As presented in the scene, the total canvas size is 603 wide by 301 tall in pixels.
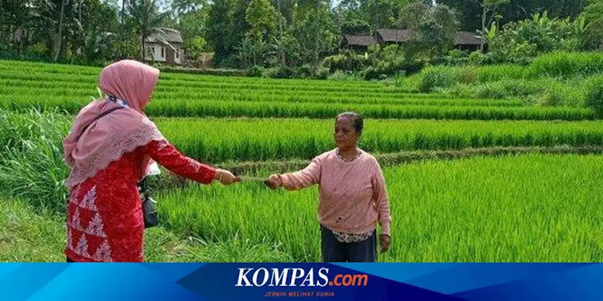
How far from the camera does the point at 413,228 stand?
389cm

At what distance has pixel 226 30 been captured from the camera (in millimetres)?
38281

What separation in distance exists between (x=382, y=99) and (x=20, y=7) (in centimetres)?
2224

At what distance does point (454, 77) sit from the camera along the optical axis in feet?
71.3

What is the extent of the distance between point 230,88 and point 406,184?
46.3 ft

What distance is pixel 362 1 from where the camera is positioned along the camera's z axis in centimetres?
5438

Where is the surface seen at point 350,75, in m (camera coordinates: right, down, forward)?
(2.72, -4.16, 32.44)

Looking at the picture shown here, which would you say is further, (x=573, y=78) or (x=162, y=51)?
(x=162, y=51)

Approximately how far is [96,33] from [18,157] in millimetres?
28378

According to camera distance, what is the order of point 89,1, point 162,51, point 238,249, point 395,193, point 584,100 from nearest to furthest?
point 238,249
point 395,193
point 584,100
point 89,1
point 162,51

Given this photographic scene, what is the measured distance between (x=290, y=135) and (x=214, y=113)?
4590 mm

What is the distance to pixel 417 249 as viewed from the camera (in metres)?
3.51

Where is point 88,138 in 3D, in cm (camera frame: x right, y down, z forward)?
(-91, -5, 249)

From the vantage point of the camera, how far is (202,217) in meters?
4.35

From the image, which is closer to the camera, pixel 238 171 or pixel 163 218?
pixel 163 218

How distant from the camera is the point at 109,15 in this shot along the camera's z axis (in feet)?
110

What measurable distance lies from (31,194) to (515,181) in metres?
4.62

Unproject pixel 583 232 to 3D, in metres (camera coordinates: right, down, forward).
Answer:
(1.86, 0.54, 3.87)

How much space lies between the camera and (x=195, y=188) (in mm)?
5828

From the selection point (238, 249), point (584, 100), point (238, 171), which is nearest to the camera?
point (238, 249)

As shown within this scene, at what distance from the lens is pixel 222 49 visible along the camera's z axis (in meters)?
39.7

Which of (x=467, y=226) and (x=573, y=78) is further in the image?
(x=573, y=78)

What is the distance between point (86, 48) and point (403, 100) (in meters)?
20.5
